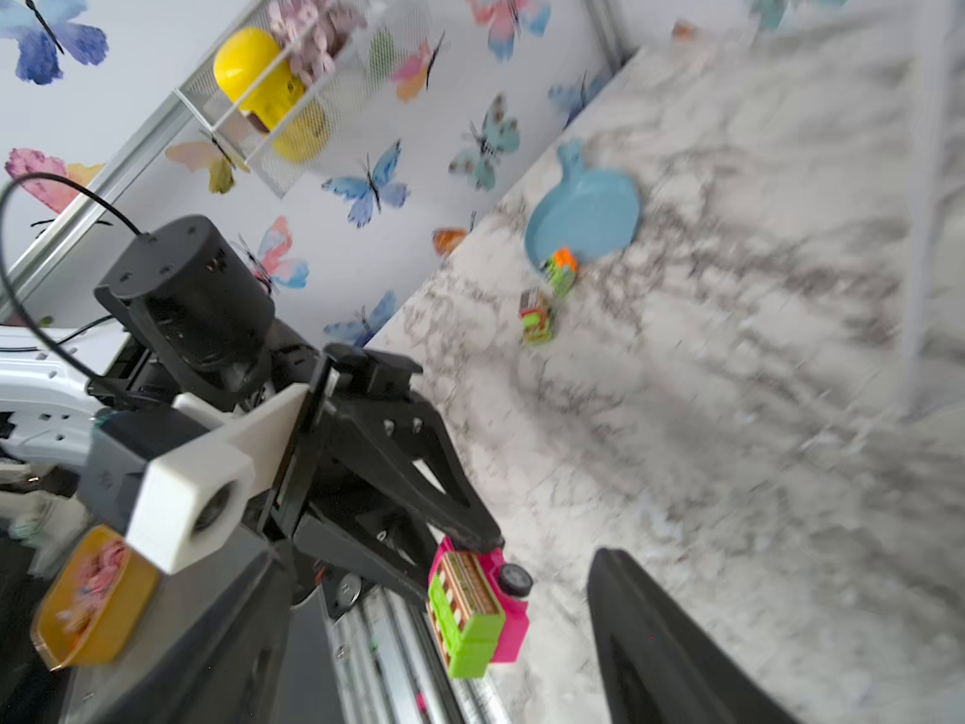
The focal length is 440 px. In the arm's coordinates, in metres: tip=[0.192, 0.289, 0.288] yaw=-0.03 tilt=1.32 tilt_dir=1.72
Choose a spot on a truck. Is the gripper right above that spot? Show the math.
Truck: pixel (472, 610)
Where the gripper would land: below the picture
Gap right in the picture ~ -0.024 m
Gap up in the picture ~ 0.012 m
Picture right, in the arm's axes = (cos(yaw), sin(yaw)) = (cos(-0.03), sin(-0.03)) = (1.000, -0.030)
Picture up, in the arm's axes = (-sin(yaw), cos(yaw)) = (0.030, 1.000)
Move = gap right * picture right + gap up * picture up = -0.024 * (1.000, -0.030) + 0.012 * (0.030, 1.000) = (-0.024, 0.013) m
New position = tip + move = (0.192, 0.289) + (-0.024, 0.013) = (0.168, 0.302) m
Length of the move = sqrt((-0.024)**2 + 0.013**2) = 0.027 m
Lined up (within 0.02 m)? 0.027 >= 0.02, so no
